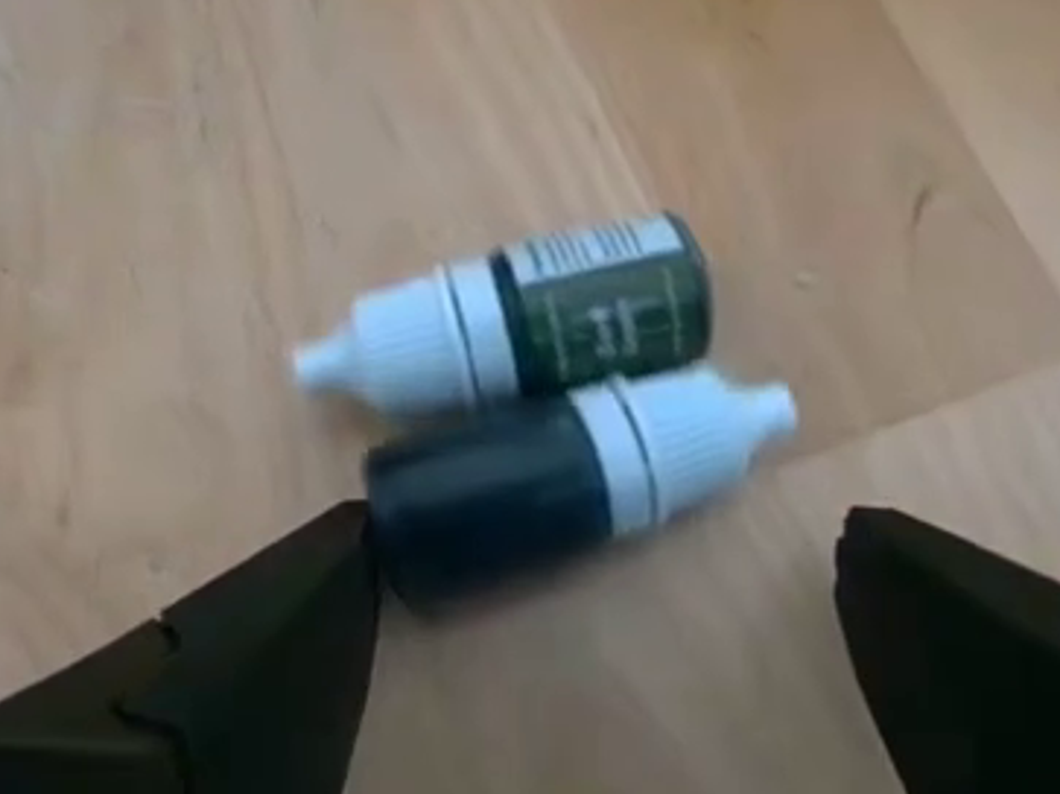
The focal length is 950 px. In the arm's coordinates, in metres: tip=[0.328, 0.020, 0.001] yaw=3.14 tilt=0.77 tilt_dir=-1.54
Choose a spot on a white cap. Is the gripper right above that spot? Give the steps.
White cap: pixel (678, 427)
Spot straight below the gripper: (602, 536)
Offset right in the image ≈ 0.008 m
Offset up in the image ≈ 0.010 m
Image right, in the arm's axes = (cos(yaw), sin(yaw)) = (cos(3.14), sin(3.14)) = (-1.000, 0.002)
Image up, in the arm's axes = (-sin(yaw), cos(yaw)) = (-0.002, -1.000)
Move = offset right × image right + offset up × image up = 0.008 × (-1.000, 0.002) + 0.010 × (-0.002, -1.000) = (-0.008, -0.010) m
Target = tip + move = (0.328, 0.020) + (-0.008, -0.010) = (0.320, 0.010) m
Distance to move = √((-0.008)² + (-0.010)²) = 0.013 m
Lined up (within 0.02 m)? 0.013 < 0.02, so yes
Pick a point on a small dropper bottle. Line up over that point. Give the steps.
Small dropper bottle: pixel (556, 474)
Spot straight below the gripper: (602, 536)
Offset right in the image ≈ -0.005 m
Offset up in the image ≈ 0.004 m
Image right, in the arm's axes = (cos(yaw), sin(yaw)) = (cos(3.14), sin(3.14)) = (-1.000, 0.002)
Image up, in the arm's axes = (-sin(yaw), cos(yaw)) = (-0.002, -1.000)
Move = offset right × image right + offset up × image up = -0.005 × (-1.000, 0.002) + 0.004 × (-0.002, -1.000) = (0.005, -0.004) m
Target = tip + move = (0.328, 0.020) + (0.005, -0.004) = (0.333, 0.016) m
Distance to move = √(0.005² + (-0.004)²) = 0.006 m
Lined up before moving (within 0.02 m)? 0.006 < 0.02, so yes
